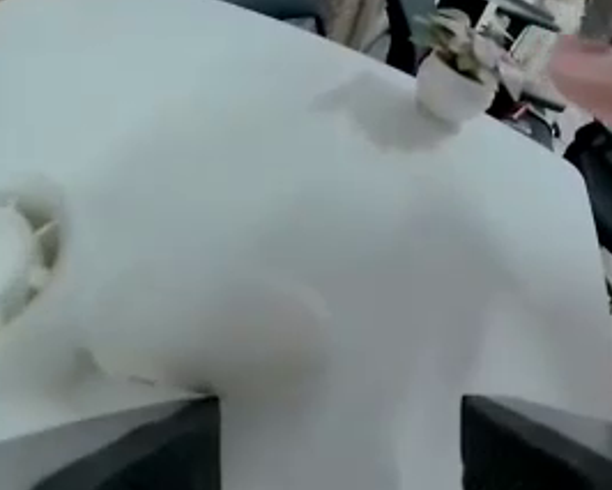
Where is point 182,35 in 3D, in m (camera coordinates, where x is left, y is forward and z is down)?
(0.104, 0.250, -0.170)

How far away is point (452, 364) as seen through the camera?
133mm

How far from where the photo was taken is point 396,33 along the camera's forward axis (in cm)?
83.8

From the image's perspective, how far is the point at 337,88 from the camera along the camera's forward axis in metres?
0.243

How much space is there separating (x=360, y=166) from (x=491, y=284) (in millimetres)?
98

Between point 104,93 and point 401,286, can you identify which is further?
point 104,93

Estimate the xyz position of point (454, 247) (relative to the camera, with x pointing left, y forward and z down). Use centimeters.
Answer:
(-7.8, 17.2, 0.2)

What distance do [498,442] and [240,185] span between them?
0.151 meters

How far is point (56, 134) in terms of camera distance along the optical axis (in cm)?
16.9

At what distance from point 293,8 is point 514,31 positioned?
2.997 feet

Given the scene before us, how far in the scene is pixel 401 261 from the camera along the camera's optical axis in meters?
0.161

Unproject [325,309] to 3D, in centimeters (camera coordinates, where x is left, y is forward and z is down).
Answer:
(-0.8, 14.1, 2.7)

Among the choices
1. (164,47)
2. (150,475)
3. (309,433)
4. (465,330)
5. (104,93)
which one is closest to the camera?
(150,475)

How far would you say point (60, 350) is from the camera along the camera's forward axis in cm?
11.2

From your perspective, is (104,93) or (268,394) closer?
(268,394)

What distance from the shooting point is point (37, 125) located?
0.170 metres

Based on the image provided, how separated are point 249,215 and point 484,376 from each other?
5.05 inches

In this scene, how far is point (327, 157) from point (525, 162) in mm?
169

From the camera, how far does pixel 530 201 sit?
210 millimetres

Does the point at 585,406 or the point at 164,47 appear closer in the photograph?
the point at 585,406

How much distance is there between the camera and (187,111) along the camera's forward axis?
197 mm

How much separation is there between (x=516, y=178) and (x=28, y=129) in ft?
1.049

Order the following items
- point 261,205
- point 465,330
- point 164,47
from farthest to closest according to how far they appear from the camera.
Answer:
point 164,47, point 261,205, point 465,330
